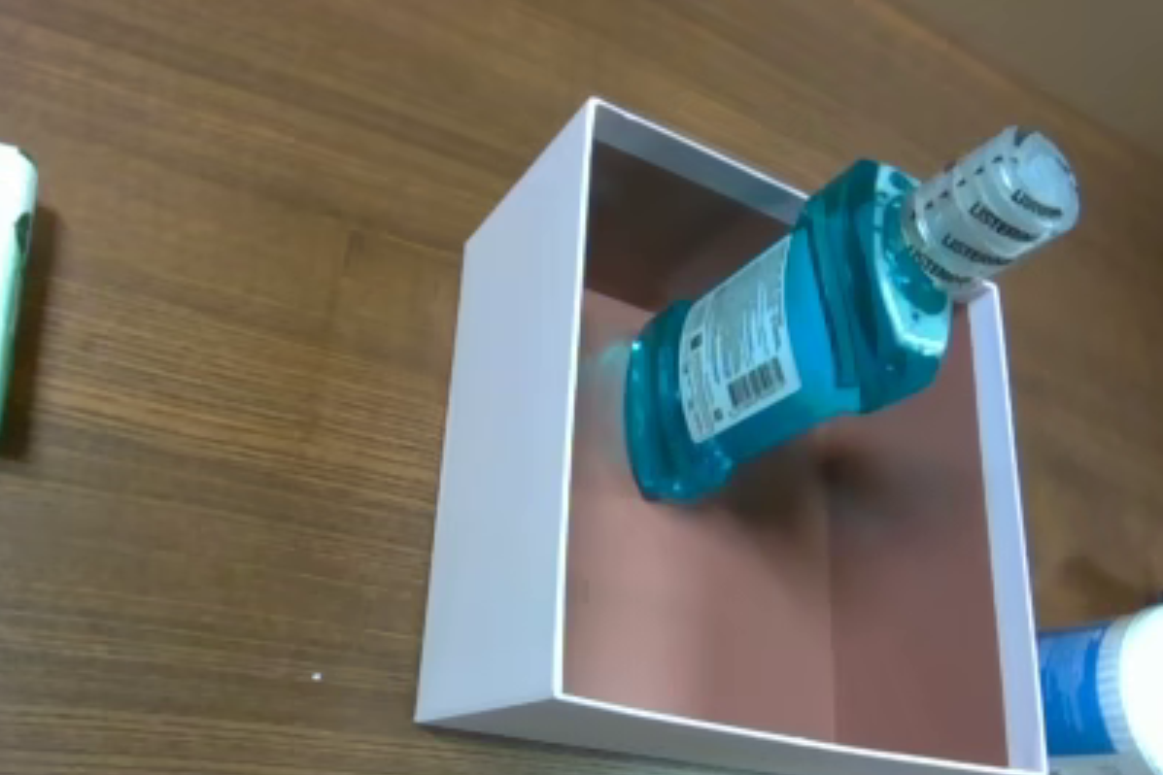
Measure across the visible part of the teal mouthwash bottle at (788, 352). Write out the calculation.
Physical span ≈ 17.6 cm
Opposite edges: (635, 470), (1054, 149)
Span in the image = √((1054 - 635)² + (470 - 149)²) = 528 px
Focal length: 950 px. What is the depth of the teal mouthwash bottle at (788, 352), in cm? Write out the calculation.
Distance from the camera = focal length · physical span / span in the image = 950 · 17.6 / 528 = 31.7 cm
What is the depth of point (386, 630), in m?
0.318
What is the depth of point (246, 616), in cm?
29.8
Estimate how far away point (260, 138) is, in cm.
34.6
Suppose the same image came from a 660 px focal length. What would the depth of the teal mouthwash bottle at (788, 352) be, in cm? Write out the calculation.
Distance from the camera = focal length · physical span / span in the image = 660 · 17.6 / 528 = 22.0 cm
